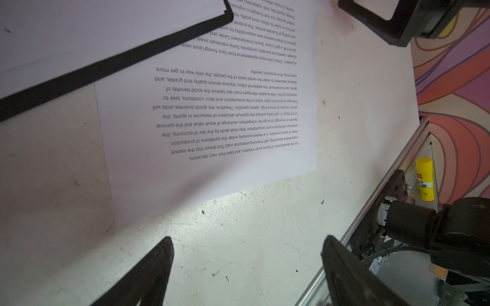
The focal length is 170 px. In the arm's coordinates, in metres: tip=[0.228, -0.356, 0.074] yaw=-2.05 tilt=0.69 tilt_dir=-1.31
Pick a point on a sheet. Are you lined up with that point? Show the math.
Sheet: at (208, 113)
Going straight down, the gripper lands at: (206, 211)
Gap right in the picture ≈ 0.001 m
Gap up in the picture ≈ 0.079 m
Picture right, in the arm's axes = (cos(yaw), sin(yaw)) = (cos(-2.05), sin(-2.05)) = (-0.461, -0.887)
Picture up, in the arm's axes = (-sin(yaw), cos(yaw)) = (0.887, -0.461)
Move = gap right × picture right + gap up × picture up = 0.001 × (-0.461, -0.887) + 0.079 × (0.887, -0.461) = (0.070, -0.037) m
New position = tip + move = (0.228, -0.356) + (0.070, -0.037) = (0.298, -0.393) m
Distance to move = √(0.070² + (-0.037)²) = 0.079 m
Lined up (within 0.02 m)? 0.079 ≥ 0.02, so no
